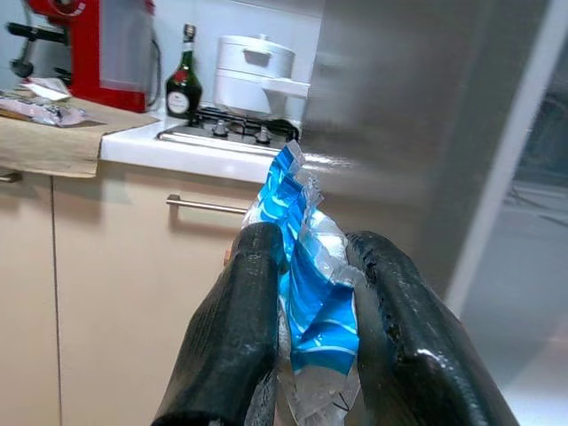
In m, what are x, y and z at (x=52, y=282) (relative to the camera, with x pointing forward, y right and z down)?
(0.606, -0.393, 0.124)

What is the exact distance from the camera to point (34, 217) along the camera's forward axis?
0.57 m

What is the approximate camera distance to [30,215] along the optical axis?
56.4cm

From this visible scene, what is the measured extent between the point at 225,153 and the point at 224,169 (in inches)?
1.05

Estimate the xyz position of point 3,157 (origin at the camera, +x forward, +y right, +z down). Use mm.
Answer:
(500, -393, -73)

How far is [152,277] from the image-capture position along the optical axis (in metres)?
0.61

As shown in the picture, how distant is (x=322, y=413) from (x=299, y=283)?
2.9cm

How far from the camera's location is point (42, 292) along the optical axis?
0.61 metres

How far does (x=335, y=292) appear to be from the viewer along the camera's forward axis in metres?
0.07

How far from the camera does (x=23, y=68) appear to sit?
0.83m

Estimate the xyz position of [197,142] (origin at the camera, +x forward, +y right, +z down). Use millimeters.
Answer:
(581, -140, -109)

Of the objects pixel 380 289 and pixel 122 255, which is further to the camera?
pixel 122 255

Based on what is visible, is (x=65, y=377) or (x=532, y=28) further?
(x=65, y=377)

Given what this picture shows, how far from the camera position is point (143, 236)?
58.7cm

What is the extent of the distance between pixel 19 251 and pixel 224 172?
1.199 ft

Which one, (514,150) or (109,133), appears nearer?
(514,150)

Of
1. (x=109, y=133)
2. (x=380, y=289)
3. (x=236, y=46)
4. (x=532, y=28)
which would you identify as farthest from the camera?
(x=236, y=46)

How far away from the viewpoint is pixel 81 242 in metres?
0.58

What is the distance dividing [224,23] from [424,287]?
1.07 metres

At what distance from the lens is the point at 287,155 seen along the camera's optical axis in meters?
0.14

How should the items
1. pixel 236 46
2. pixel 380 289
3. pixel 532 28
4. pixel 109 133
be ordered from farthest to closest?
pixel 236 46 > pixel 109 133 > pixel 532 28 > pixel 380 289

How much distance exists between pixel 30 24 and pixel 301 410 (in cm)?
110.6
